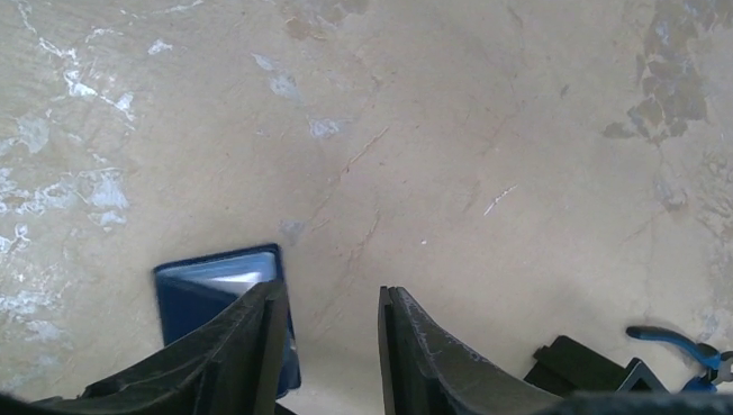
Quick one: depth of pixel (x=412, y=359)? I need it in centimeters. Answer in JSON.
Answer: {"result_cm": 9.6}
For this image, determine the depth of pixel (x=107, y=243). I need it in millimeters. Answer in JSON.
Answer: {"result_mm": 281}
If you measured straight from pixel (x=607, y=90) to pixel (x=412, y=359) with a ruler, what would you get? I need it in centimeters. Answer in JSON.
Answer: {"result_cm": 36.9}
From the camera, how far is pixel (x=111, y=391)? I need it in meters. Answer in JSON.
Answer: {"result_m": 0.068}
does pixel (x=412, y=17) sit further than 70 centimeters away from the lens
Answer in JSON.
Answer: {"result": false}
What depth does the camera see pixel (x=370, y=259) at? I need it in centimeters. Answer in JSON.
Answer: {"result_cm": 34.2}
